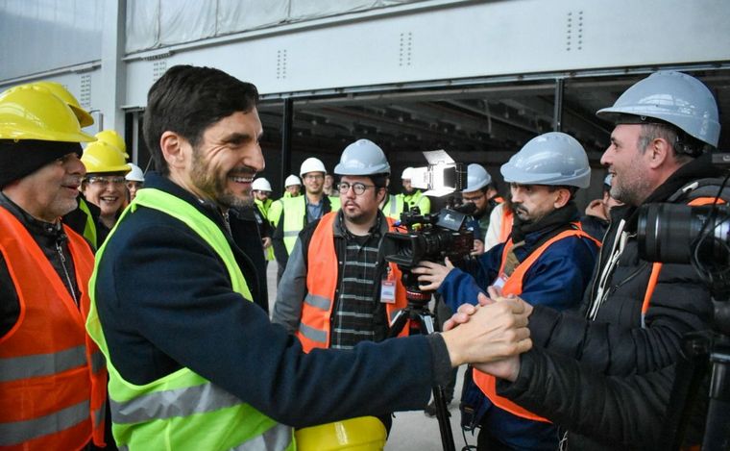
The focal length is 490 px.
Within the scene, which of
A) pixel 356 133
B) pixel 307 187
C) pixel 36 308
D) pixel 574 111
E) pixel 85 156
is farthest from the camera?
pixel 356 133

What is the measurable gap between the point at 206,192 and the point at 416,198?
6.21 m

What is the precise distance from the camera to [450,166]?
7.36ft

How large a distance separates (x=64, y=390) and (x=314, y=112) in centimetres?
826

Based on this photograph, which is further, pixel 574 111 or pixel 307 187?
pixel 574 111

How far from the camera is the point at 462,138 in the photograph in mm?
12648

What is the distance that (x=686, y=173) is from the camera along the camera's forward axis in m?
1.24

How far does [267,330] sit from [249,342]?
0.14ft

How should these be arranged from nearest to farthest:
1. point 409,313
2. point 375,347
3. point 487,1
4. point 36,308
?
point 375,347 < point 36,308 < point 409,313 < point 487,1

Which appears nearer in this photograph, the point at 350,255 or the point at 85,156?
the point at 350,255

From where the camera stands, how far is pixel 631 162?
151 centimetres

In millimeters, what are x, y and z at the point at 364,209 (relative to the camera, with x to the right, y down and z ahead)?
(-3, -86, 2607)

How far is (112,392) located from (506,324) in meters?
0.84

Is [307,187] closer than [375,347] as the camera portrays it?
No

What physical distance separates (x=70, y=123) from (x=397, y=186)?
17.5 m

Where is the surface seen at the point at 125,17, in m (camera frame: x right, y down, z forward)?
(-3.82, -3.31, 7.88)

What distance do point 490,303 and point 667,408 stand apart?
1.46 feet

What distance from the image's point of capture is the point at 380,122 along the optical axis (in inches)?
400

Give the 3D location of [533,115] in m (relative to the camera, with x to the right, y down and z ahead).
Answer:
(2.69, -1.75, 7.89)

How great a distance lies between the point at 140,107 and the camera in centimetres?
785

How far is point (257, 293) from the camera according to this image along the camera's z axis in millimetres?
1228

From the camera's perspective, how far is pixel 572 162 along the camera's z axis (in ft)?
6.63

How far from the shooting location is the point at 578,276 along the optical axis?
178 cm
